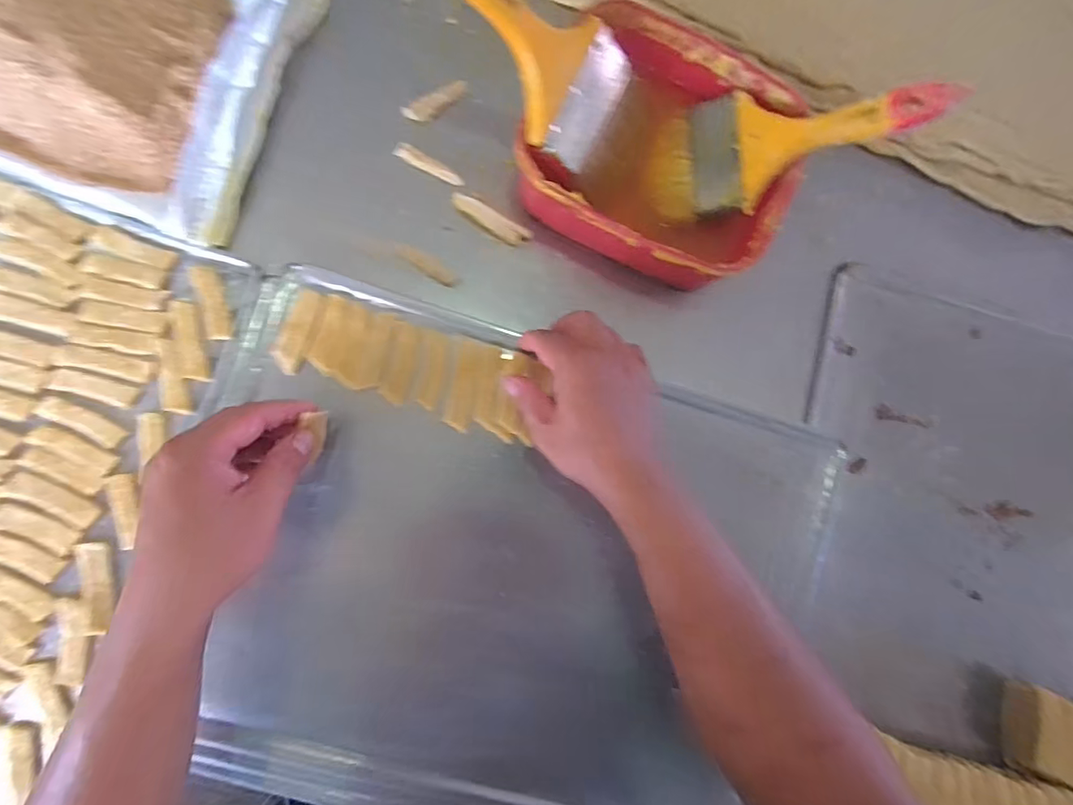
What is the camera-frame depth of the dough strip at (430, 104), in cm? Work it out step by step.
Edge pixels: (404, 117), (467, 83)
Actual size across the view ~ 5.9 cm
Apparent size = sqrt((467 - 404)**2 + (117 - 83)**2) = 72 px
Focal length ~ 520 px
Distance from the camera = focal length * actual size / apparent size = 520 * 5.9 / 72 = 42.6 cm
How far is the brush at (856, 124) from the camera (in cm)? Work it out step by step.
Edge pixels: (691, 113), (960, 99)
Actual size across the view ~ 19.5 cm
Apparent size = sqrt((960 - 691)**2 + (113 - 99)**2) = 269 px
Distance from the camera = focal length * actual size / apparent size = 520 * 19.5 / 269 = 37.7 cm
